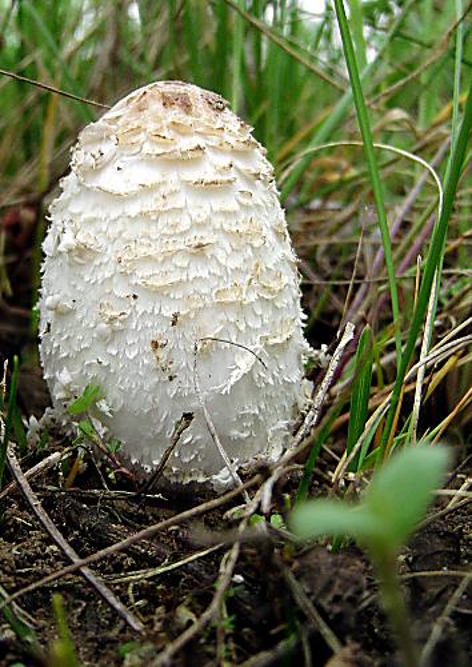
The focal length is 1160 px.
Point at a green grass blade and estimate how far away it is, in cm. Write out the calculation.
Pixel: (360, 394)
Edges: (351, 471), (368, 326)
Apparent size = √((368 − 351)² + (471 − 326)²) = 146 px
Real size ≈ 3.4 cm
Depth = focal length × real size / apparent size = 1160 × 3.4 / 146 = 27.0 cm
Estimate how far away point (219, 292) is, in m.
0.287
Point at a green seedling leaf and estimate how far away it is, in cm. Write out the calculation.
Pixel: (380, 503)
Edges: (303, 538), (446, 468)
Apparent size = √((446 − 303)² + (538 − 468)²) = 159 px
Real size ≈ 2.3 cm
Depth = focal length × real size / apparent size = 1160 × 2.3 / 159 = 16.8 cm
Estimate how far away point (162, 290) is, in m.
0.284
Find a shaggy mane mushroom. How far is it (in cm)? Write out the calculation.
Pixel: (175, 286)
Edges: (147, 86), (203, 478)
Apparent size = √((203 − 147)² + (478 − 86)²) = 396 px
Real size ≈ 9.9 cm
Depth = focal length × real size / apparent size = 1160 × 9.9 / 396 = 29.0 cm
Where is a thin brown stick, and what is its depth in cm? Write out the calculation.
Pixel: (308, 419)
Edges: (262, 510), (354, 326)
Apparent size = √((354 − 262)² + (510 − 326)²) = 206 px
Real size ≈ 4.9 cm
Depth = focal length × real size / apparent size = 1160 × 4.9 / 206 = 27.6 cm
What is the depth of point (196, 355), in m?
0.285
